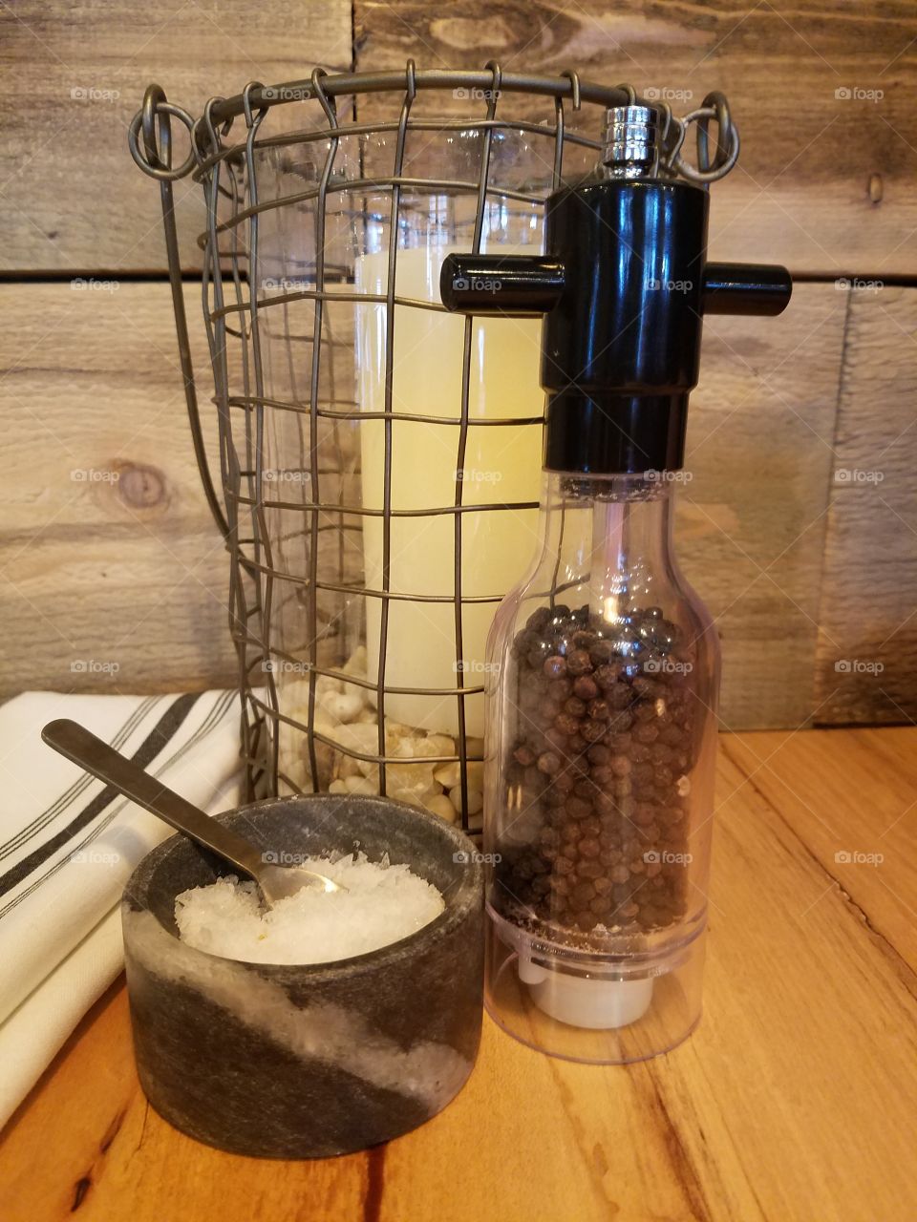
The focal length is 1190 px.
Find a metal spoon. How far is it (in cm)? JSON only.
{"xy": [179, 812], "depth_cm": 36.9}
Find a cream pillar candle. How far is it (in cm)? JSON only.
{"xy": [437, 480], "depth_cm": 40.9}
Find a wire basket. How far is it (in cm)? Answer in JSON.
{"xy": [370, 405], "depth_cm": 41.7}
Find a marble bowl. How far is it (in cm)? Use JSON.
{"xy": [309, 1013], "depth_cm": 30.8}
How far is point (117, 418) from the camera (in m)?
0.54
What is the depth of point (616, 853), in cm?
35.5
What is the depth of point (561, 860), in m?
0.36
